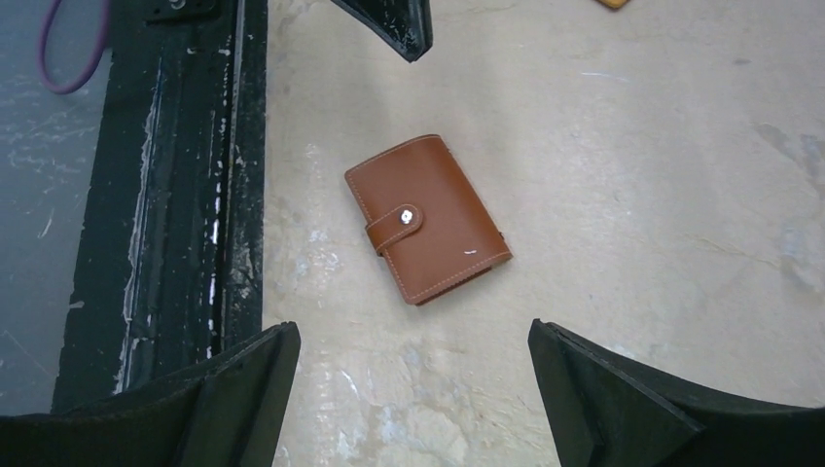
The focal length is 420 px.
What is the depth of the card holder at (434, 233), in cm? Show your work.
Actual size ≈ 10.6 cm
Edges: (389, 149), (460, 284)
Size in the image = √((460 − 389)² + (284 − 149)²) = 153 px
Distance = focal length × actual size / size in the image = 420 × 10.6 / 153 = 29.1 cm
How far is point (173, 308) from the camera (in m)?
0.30
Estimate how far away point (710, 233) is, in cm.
27.8
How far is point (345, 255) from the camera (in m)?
0.30
